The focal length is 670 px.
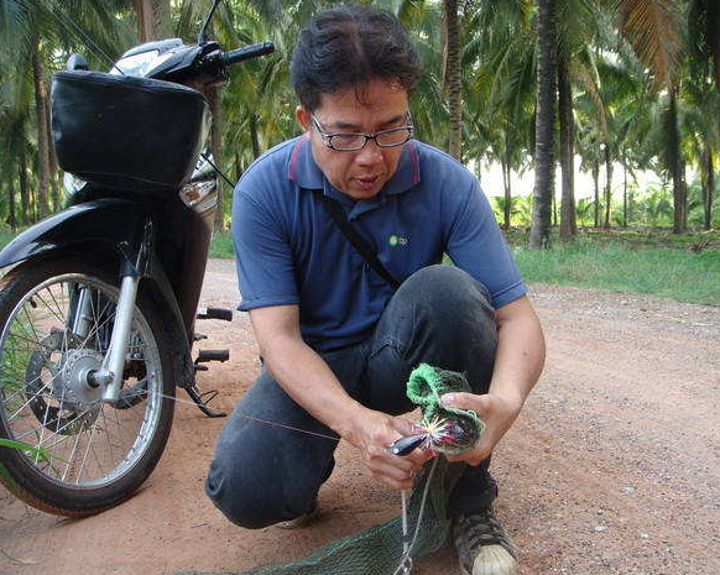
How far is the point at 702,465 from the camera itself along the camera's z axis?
2.41m

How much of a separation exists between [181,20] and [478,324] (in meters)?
14.7

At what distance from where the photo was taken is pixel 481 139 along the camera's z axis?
1160 inches

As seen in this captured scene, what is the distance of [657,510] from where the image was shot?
6.82ft

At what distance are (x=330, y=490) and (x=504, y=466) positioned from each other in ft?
2.09

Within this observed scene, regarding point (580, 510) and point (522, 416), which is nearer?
point (580, 510)

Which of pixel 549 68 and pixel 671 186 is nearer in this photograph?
pixel 549 68

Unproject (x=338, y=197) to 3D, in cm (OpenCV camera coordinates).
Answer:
(-6, -26, 193)

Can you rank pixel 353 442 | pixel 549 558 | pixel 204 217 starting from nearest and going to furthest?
1. pixel 353 442
2. pixel 549 558
3. pixel 204 217

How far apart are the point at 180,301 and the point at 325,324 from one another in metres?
0.90

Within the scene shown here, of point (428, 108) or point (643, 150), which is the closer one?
point (428, 108)

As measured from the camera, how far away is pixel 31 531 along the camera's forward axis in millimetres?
2051

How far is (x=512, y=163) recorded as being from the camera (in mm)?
35921

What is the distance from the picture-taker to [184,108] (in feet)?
7.01

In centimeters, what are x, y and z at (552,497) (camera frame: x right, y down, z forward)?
(63, 69, 218)

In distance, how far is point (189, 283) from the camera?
2635 millimetres

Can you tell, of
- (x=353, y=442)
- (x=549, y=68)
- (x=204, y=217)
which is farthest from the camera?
(x=549, y=68)

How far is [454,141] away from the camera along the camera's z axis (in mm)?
11263

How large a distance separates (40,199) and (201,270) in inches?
637

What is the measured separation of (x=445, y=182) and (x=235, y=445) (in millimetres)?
955

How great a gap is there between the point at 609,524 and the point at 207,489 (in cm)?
118

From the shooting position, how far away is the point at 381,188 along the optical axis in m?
1.92

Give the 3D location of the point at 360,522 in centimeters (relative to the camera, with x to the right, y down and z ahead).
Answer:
(0, 73, 209)
